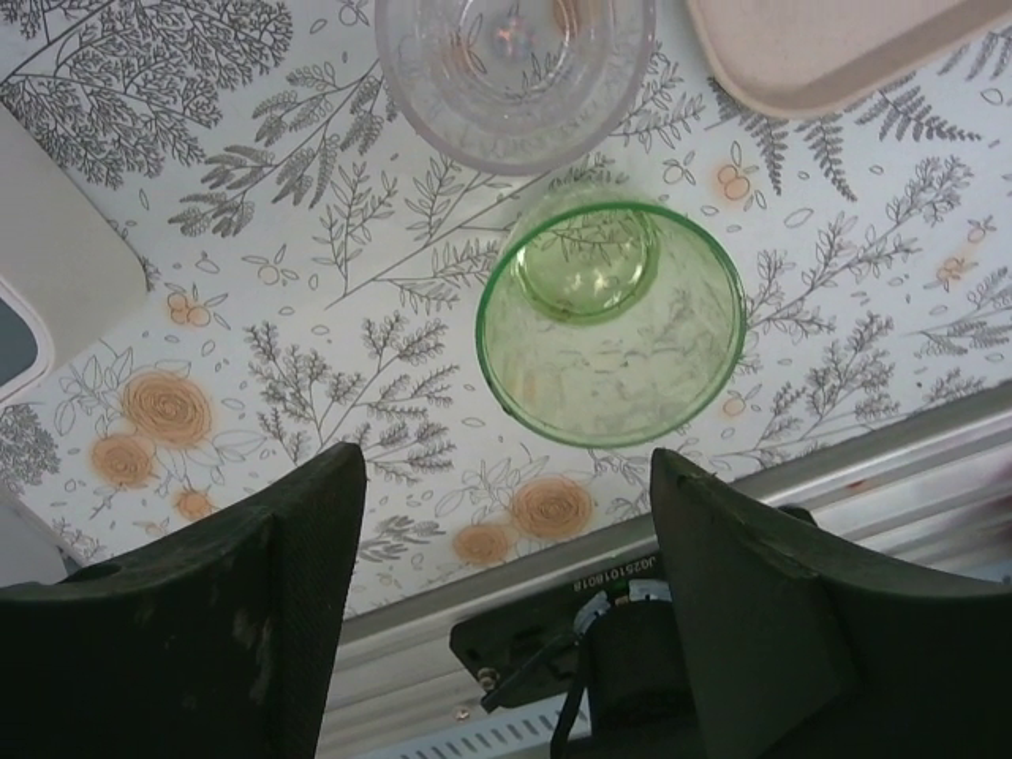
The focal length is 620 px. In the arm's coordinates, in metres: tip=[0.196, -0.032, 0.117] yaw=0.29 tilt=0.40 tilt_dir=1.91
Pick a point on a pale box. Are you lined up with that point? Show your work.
Pale box: pixel (48, 261)
Spot straight below the gripper: (509, 382)
Error right in the image: about -0.152 m
Error up in the image: about 0.031 m
Image right, in the arm's axes = (cos(yaw), sin(yaw)) = (cos(0.29), sin(0.29)) = (0.958, 0.286)
Image up, in the arm's axes = (-sin(yaw), cos(yaw)) = (-0.286, 0.958)
Move = error right * image right + error up * image up = -0.152 * (0.958, 0.286) + 0.031 * (-0.286, 0.958) = (-0.154, -0.014) m
Goal = tip + move = (0.196, -0.032) + (-0.154, -0.014) = (0.042, -0.046) m
Distance to move = sqrt((-0.154)^2 + (-0.014)^2) = 0.155 m
Lined up (within 0.02 m)? 0.155 >= 0.02, so no
